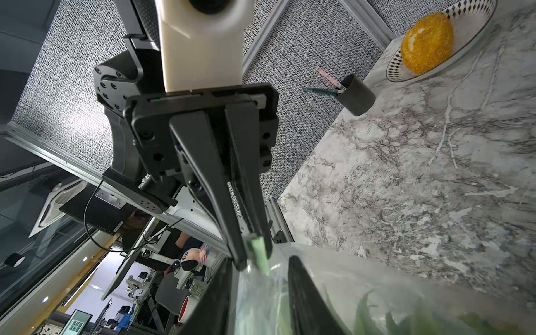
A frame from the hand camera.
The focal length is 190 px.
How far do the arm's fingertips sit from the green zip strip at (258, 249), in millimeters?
12 mm
